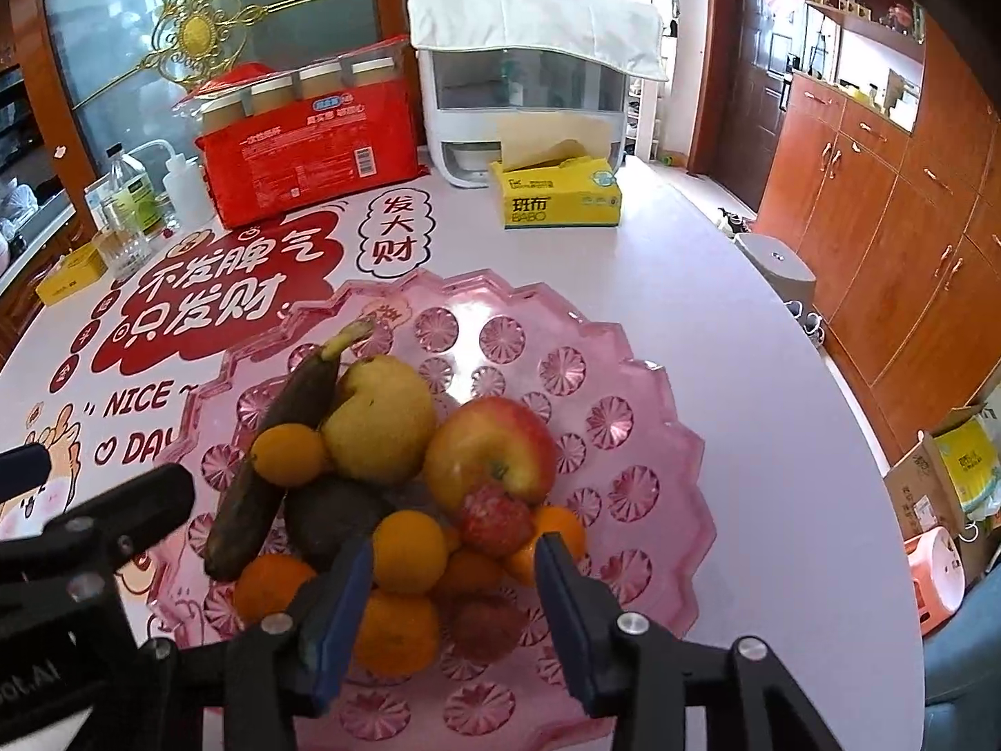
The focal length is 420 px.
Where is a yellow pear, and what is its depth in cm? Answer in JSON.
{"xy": [380, 426], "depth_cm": 19.7}
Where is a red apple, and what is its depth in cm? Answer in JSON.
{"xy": [491, 438], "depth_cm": 18.9}
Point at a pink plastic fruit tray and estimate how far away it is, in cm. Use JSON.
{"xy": [460, 722], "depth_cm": 13.6}
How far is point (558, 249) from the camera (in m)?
0.387
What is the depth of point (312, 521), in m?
0.184
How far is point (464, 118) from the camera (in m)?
0.385
